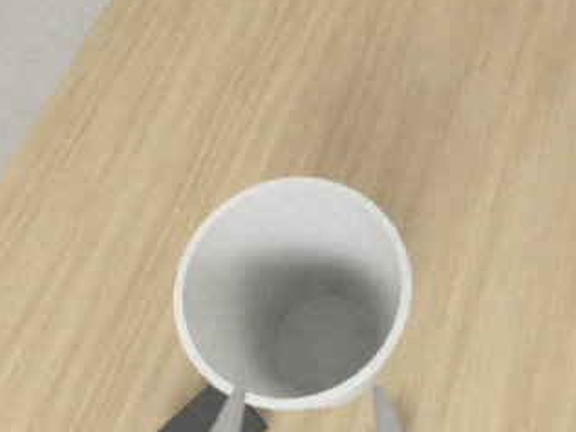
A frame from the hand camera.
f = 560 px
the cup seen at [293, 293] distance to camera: 272 millimetres
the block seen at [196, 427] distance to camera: 255 millimetres
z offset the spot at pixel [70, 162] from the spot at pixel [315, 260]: 102 millimetres
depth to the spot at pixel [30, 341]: 306 millimetres
